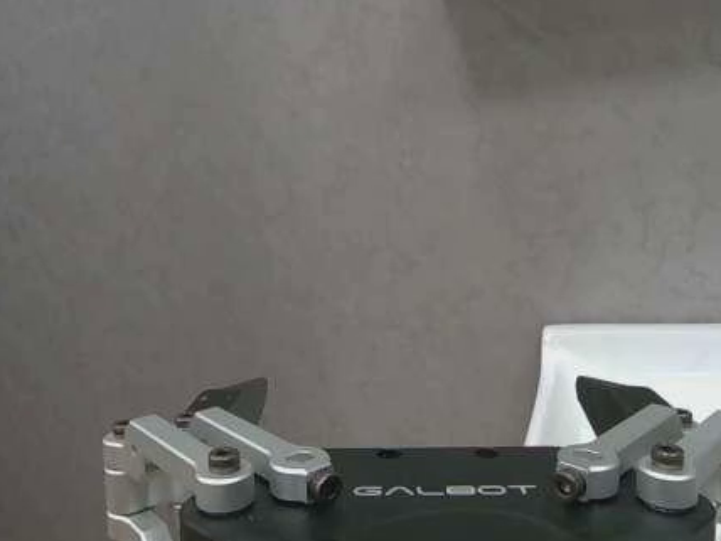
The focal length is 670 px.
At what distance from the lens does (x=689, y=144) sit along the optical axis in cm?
58.8

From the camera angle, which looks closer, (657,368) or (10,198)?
(657,368)

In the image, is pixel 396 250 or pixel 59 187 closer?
pixel 396 250

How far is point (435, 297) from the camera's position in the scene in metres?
0.723

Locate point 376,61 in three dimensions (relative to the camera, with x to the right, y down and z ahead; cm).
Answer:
(1.7, -21.4, 66.6)

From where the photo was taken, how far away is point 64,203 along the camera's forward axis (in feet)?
2.828

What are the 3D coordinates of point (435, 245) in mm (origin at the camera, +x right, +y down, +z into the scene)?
(81, -28, 704)

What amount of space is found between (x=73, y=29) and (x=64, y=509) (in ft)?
2.330

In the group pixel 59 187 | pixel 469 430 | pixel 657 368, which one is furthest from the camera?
pixel 59 187

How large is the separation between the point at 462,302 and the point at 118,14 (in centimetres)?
51.0

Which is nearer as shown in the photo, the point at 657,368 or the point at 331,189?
the point at 657,368

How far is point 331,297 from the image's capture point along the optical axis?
2.522 ft

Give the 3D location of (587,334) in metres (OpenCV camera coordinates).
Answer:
(0.227, 0.064, 0.654)

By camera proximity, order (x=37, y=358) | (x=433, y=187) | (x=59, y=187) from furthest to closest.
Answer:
(x=37, y=358)
(x=59, y=187)
(x=433, y=187)

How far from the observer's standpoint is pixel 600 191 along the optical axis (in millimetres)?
627

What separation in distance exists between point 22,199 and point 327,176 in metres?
0.441

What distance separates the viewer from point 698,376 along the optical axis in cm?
61.0

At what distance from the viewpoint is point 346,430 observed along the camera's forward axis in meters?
0.820

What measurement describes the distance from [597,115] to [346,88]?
0.255 metres

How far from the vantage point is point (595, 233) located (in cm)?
64.2

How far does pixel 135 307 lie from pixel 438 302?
406mm

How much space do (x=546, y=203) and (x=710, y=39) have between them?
205 millimetres

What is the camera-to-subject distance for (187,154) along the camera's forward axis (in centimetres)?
77.8
